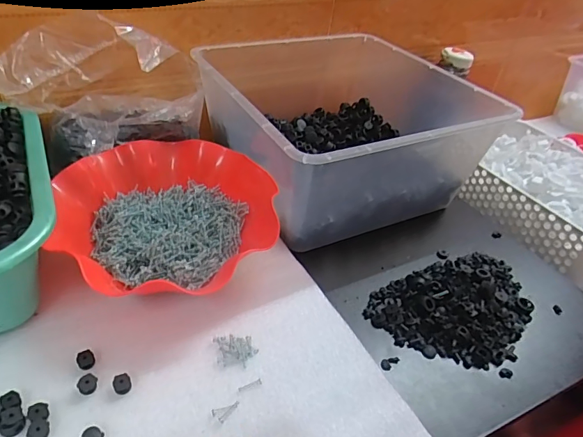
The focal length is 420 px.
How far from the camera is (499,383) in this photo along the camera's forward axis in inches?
14.84

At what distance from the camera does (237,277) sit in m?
0.416

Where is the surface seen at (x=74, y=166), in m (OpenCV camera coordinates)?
(-0.228, -0.054, 0.430)

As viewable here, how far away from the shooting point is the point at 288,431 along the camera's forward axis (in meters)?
0.313

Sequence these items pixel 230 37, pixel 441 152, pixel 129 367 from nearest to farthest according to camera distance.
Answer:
pixel 129 367 → pixel 441 152 → pixel 230 37

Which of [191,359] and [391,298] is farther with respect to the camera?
[391,298]

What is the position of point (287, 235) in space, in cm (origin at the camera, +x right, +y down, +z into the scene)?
(-0.5, 1.9, 46.0)

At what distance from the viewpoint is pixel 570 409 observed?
1233 mm

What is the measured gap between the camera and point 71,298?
379mm

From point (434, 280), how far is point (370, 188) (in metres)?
0.116

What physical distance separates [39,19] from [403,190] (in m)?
0.442

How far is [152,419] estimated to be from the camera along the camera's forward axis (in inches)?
12.15

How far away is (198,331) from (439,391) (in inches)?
8.25

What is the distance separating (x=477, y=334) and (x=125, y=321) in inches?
12.58

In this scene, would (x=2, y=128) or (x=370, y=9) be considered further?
(x=370, y=9)

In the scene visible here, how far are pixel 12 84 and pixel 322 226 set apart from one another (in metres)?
0.366

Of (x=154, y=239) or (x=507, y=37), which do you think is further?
(x=507, y=37)

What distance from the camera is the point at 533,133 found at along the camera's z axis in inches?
29.33

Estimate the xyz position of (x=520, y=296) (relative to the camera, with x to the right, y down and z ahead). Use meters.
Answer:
(0.232, 0.080, 0.446)

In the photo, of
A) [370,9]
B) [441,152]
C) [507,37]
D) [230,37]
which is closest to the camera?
[441,152]

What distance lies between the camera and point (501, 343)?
402mm

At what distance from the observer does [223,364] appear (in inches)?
13.64

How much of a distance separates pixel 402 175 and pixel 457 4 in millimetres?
425
